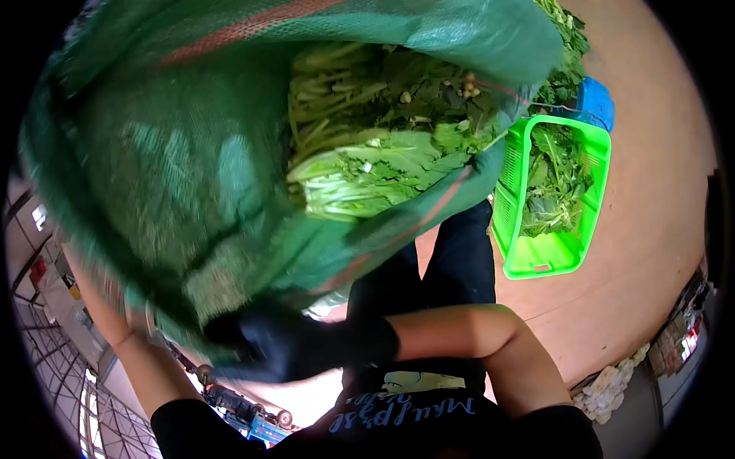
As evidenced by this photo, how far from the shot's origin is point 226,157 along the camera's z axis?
0.20 m

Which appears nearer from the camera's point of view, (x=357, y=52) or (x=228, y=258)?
(x=228, y=258)

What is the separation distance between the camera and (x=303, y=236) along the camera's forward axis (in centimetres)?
41.3

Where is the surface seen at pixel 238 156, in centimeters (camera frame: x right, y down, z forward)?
(-13.1, -7.6, 21.0)

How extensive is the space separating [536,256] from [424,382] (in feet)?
3.36

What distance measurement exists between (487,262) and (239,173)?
62.7 cm

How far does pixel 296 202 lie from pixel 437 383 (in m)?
0.44

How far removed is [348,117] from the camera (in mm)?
417

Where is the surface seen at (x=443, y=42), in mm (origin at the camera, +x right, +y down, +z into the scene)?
(84, -200, 181)

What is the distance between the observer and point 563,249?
35.74 inches

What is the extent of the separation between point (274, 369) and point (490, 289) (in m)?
0.55

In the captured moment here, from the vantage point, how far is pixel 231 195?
211 mm

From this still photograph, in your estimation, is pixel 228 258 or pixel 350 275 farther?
pixel 350 275

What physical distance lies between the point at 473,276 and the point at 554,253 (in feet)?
2.67

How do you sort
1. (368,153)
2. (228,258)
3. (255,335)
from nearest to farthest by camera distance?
1. (255,335)
2. (228,258)
3. (368,153)

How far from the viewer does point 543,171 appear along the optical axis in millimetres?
757

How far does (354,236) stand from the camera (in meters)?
0.28

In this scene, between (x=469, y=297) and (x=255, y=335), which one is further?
(x=469, y=297)

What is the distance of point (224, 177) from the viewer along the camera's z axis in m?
0.20

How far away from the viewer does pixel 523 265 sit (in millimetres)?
937

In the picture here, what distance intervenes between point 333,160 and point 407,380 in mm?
412

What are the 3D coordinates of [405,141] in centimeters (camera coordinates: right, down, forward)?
(8.4, -18.4, 46.3)

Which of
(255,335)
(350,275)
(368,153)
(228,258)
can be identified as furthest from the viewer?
(368,153)
